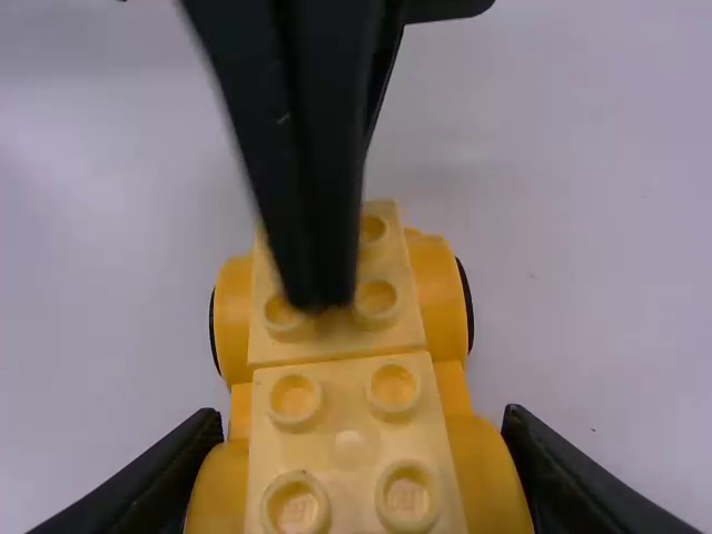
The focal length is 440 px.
In the tool frame, the yellow car at (346, 391) is offset from the fingertips by 0.2 cm to the left, 2.3 cm up and 1.3 cm back.
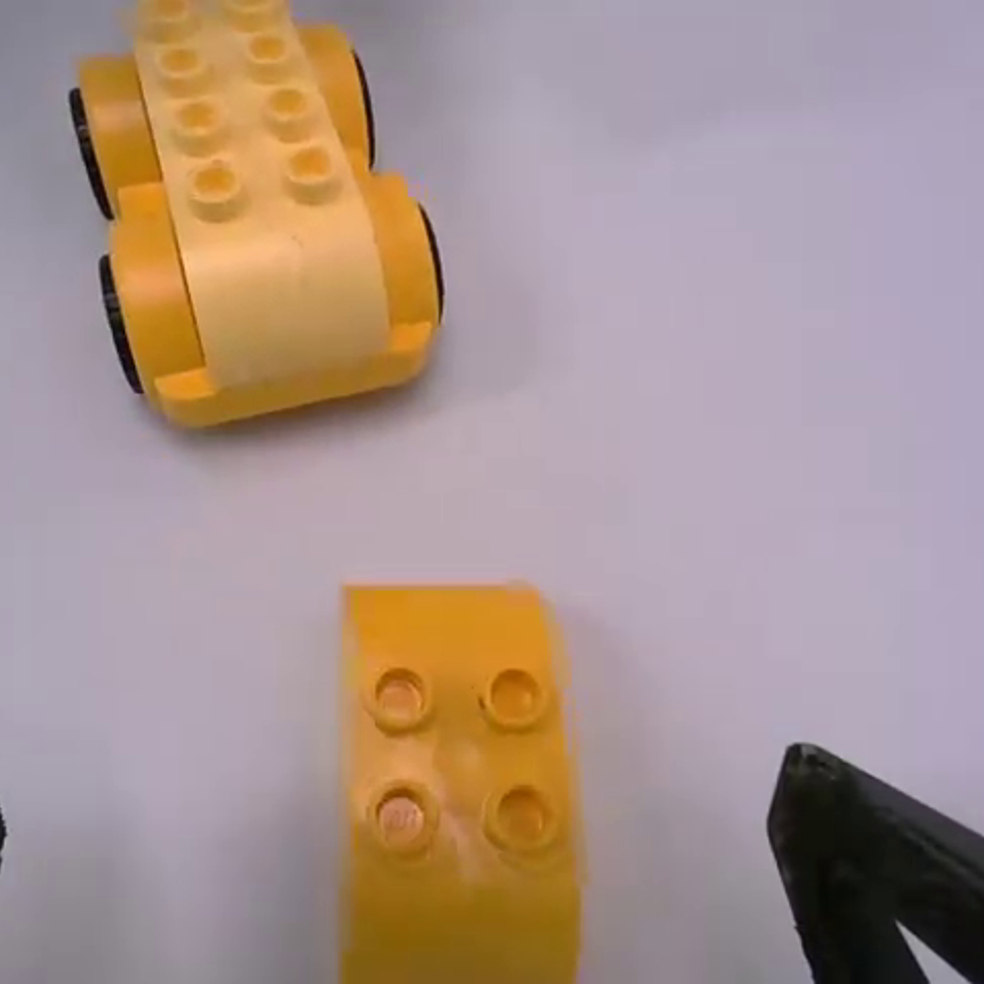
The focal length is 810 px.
In the tool frame, the small orange-yellow block is offset from the fingertips by 0.9 cm to the right, 0.8 cm down and 0.4 cm forward.
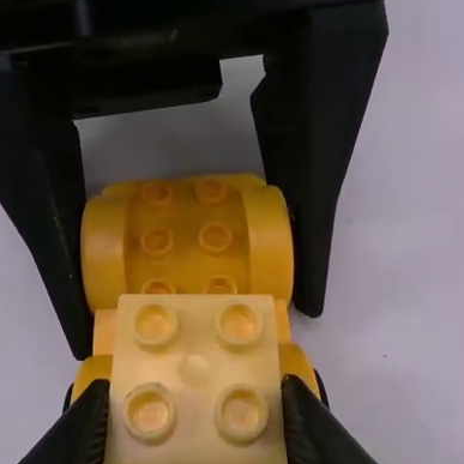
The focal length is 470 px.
In the tool frame, the pale yellow two-by-two block at (193, 353) is offset from the fingertips by 0.0 cm to the left, 1.1 cm up and 0.2 cm forward.
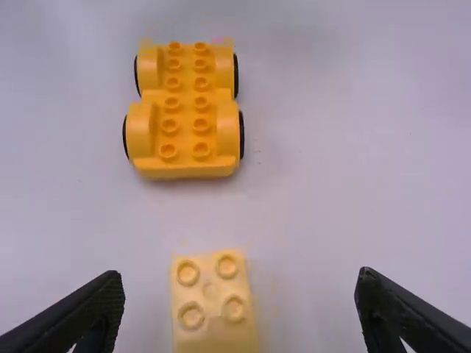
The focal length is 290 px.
In the tool frame, the block is offset from the fingertips by 1.0 cm to the left, 2.0 cm down and 0.9 cm forward.
